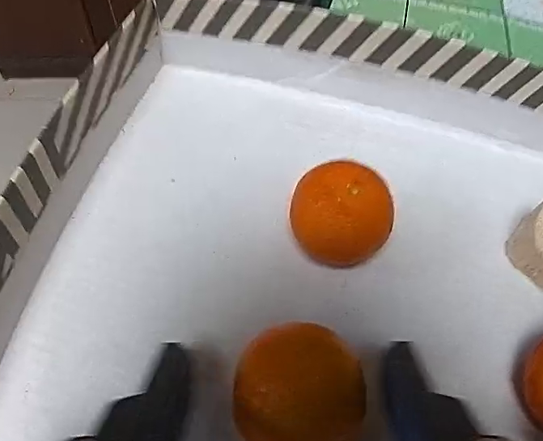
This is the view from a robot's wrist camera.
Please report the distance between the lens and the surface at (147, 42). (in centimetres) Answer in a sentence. From where the picture was taken, the surface at (147, 42) is about 17.7 centimetres away.
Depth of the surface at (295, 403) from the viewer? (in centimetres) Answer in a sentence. Measured from the camera, the surface at (295, 403) is 10.2 centimetres away.
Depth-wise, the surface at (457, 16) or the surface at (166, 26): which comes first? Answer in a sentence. In the comparison between the surface at (457, 16) and the surface at (166, 26), the closer to the camera is the surface at (166, 26).
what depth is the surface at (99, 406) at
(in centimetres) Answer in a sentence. Seen from the camera, the surface at (99, 406) lies at a depth of 12.4 centimetres.
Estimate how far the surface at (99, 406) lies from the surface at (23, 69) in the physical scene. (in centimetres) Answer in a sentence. The distance separating the surface at (23, 69) and the surface at (99, 406) is roughly 159.7 centimetres.
